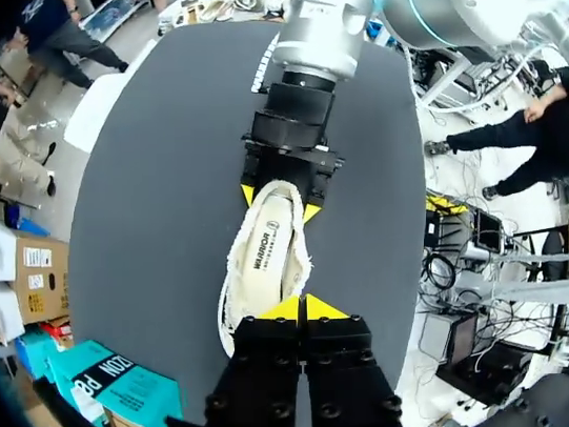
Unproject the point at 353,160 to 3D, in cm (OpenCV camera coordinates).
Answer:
(11.5, -9.0, 35.3)

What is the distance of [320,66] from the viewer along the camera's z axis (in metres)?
0.187

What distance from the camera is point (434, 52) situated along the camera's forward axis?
1.116 m

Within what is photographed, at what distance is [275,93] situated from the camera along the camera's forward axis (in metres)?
0.208

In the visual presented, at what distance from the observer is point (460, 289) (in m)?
0.861

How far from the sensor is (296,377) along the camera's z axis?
0.060 m

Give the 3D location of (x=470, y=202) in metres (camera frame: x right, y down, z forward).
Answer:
(1.320, -0.088, 1.179)

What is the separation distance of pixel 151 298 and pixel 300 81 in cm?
37.8

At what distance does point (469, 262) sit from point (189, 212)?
4.430 feet

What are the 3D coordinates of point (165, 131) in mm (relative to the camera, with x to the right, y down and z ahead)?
(-225, -152, 355)

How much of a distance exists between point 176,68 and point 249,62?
17.7cm

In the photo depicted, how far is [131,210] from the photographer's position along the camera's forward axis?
1.079ft

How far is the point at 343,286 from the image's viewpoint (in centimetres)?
31.7

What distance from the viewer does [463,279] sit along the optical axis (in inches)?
34.68

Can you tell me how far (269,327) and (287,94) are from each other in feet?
0.674

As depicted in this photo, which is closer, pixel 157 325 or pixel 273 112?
pixel 273 112

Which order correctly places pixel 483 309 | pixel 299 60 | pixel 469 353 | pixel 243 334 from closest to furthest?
1. pixel 243 334
2. pixel 299 60
3. pixel 469 353
4. pixel 483 309

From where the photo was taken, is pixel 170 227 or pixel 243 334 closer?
pixel 243 334

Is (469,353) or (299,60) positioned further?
(469,353)

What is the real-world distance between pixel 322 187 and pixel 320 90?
134mm

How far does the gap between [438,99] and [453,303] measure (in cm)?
139.8

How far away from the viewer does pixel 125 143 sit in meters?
0.352

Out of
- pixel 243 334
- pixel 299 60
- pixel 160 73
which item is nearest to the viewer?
pixel 243 334
